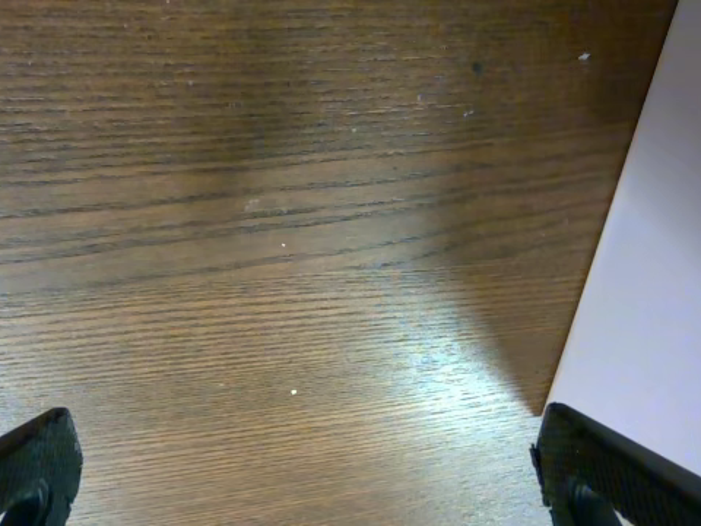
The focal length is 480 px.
How much farther point (600, 244) is than point (193, 142) from the camera: 5 cm.
The camera sees point (95, 436) at a depth of 14 cm.
As the crow flies, point (156, 294) to point (95, 436) is 6 cm.
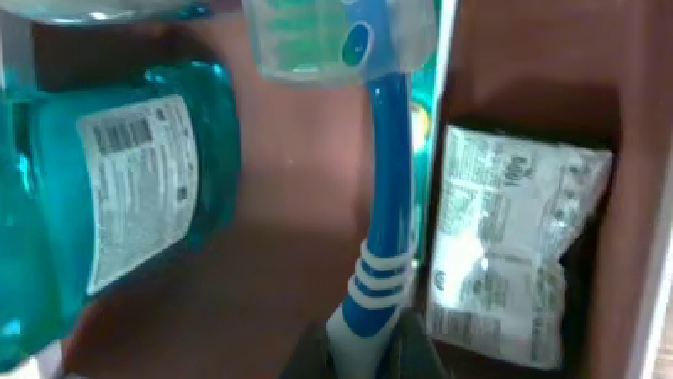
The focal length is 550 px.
The camera sees point (665, 332) at a depth of 22 cm.
As the crow flies, point (132, 29) to point (665, 332) is 25 cm.
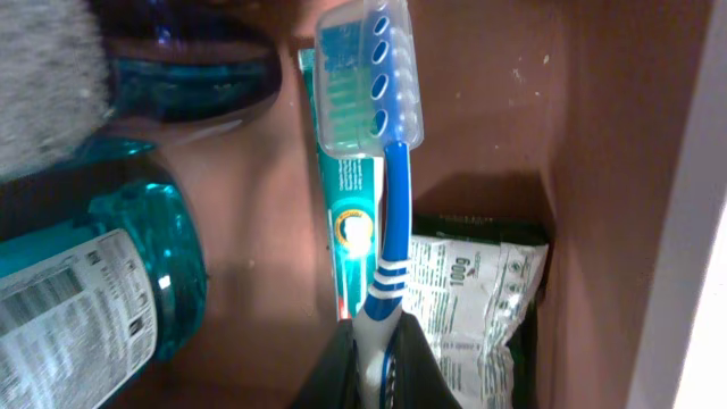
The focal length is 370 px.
The camera sees point (565, 53) at a depth of 14 cm.
As the crow flies, point (80, 141) to point (499, 390) is 16 cm.
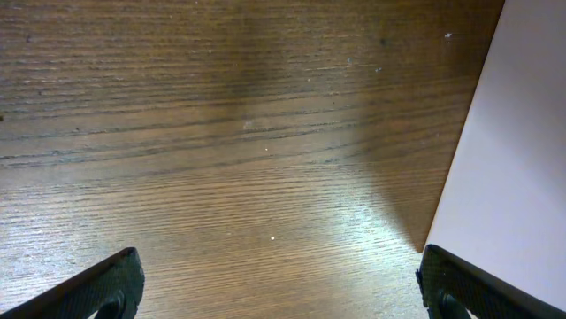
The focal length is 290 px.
The camera sees point (401, 182) at a depth of 16 cm.
As the crow flies, point (523, 51) to point (401, 182) is 8 cm.
